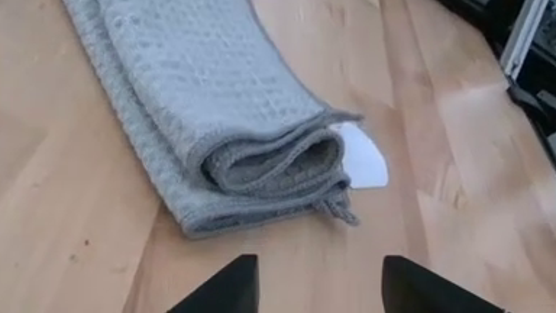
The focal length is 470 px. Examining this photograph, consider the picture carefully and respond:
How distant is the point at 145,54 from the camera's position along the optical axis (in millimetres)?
199

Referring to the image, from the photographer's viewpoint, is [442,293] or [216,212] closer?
[442,293]

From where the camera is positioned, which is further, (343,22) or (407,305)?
(343,22)

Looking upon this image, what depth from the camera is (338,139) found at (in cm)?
20.6

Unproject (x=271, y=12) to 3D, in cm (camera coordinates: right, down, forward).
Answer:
(-0.5, -10.1, 33.9)

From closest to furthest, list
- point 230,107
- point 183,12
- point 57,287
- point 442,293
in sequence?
point 442,293 < point 57,287 < point 230,107 < point 183,12

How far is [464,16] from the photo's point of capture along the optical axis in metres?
0.64

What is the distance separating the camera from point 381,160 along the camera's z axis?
0.28 m

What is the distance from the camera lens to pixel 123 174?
0.578 ft

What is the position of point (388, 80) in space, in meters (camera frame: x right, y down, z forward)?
(0.086, -0.058, 0.369)

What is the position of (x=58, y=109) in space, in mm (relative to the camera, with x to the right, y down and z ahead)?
(-84, -18, 181)

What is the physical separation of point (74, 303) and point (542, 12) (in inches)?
25.39

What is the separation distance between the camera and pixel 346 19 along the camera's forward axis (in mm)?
410

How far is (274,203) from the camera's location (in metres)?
0.19

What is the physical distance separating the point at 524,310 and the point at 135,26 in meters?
0.25

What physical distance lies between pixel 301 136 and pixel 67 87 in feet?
0.32

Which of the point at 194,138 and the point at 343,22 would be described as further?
the point at 343,22

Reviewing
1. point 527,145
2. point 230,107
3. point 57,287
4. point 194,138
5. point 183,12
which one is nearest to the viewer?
point 57,287

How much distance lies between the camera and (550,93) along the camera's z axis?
692 mm

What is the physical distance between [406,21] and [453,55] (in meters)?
0.06

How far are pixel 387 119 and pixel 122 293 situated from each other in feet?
0.75

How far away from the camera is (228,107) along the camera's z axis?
0.19m

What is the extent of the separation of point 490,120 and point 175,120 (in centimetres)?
34.8
